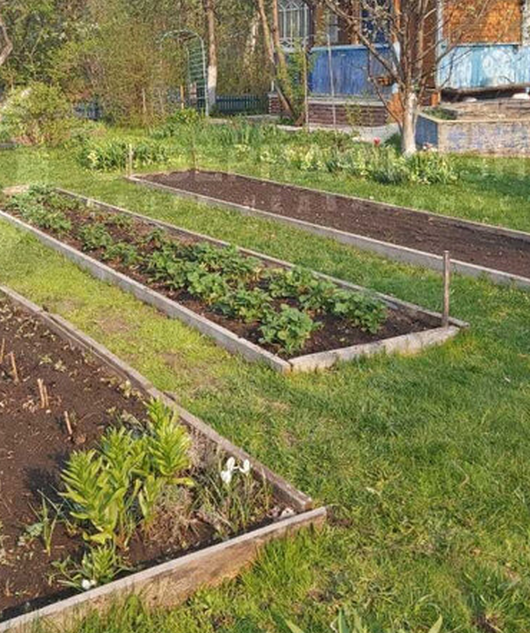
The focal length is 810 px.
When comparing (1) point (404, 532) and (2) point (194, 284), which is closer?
(1) point (404, 532)

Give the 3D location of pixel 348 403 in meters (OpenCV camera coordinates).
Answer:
(0.45, 0.47, 4.49)

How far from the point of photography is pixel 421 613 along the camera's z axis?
2868mm

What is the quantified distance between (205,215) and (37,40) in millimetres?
16933

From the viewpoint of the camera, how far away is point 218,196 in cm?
1037

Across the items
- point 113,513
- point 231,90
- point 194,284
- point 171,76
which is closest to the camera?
point 113,513

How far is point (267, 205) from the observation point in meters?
9.79

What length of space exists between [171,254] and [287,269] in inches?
39.3

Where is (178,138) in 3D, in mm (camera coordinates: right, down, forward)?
(-1728, -3555, 15952)

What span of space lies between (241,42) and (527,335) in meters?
22.9

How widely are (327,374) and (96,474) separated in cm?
196

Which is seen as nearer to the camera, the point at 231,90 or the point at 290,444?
the point at 290,444

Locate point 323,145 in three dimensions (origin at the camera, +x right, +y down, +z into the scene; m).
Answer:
(0.99, -2.93, 13.80)

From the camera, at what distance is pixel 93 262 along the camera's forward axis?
7225 mm

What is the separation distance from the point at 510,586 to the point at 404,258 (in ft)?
15.0

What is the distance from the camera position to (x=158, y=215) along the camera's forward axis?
9.48 meters

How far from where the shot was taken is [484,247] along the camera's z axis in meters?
7.61

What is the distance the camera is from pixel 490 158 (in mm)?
13401

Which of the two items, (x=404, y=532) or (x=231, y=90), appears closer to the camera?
(x=404, y=532)

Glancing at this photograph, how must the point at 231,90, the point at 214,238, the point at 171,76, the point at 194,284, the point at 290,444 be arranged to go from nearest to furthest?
1. the point at 290,444
2. the point at 194,284
3. the point at 214,238
4. the point at 171,76
5. the point at 231,90

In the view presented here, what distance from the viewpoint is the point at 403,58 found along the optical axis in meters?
12.1

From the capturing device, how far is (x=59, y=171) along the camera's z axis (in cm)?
1332

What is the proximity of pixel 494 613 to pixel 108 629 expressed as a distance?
131 cm
